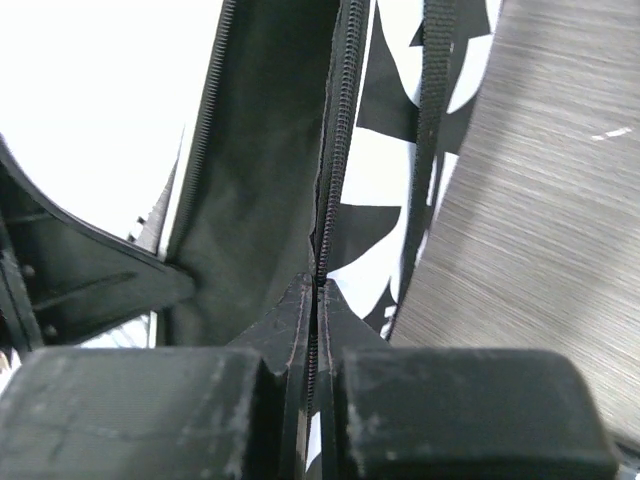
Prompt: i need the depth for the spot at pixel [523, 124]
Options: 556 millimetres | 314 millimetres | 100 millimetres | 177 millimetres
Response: 314 millimetres

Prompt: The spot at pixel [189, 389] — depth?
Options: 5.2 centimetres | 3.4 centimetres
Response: 3.4 centimetres

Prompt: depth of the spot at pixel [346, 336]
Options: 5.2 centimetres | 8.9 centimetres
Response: 8.9 centimetres

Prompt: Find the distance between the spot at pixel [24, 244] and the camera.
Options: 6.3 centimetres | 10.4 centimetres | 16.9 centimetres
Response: 16.9 centimetres

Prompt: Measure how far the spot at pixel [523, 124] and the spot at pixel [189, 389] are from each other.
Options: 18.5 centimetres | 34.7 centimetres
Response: 34.7 centimetres

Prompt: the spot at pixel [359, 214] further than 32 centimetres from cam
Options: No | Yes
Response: No

